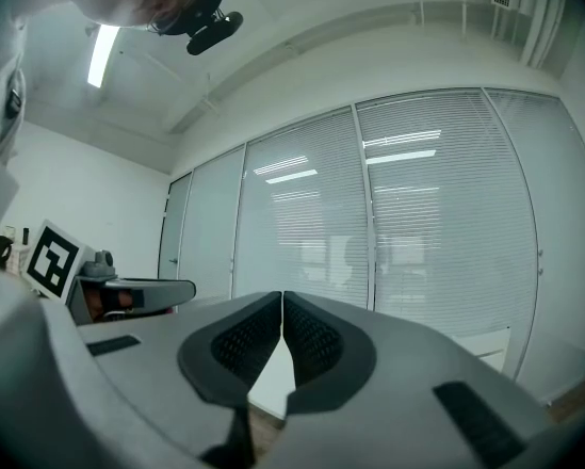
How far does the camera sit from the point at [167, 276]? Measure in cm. That's 206.6 cm.
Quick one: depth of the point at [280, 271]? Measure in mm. Somewhere near 1122 mm.
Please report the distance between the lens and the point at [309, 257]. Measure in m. 1.034 m, roughly.
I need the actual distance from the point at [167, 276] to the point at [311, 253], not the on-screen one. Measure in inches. Best guess: 91.5 in.
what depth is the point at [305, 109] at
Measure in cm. Maybe 113.8 cm.
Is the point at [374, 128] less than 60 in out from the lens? yep
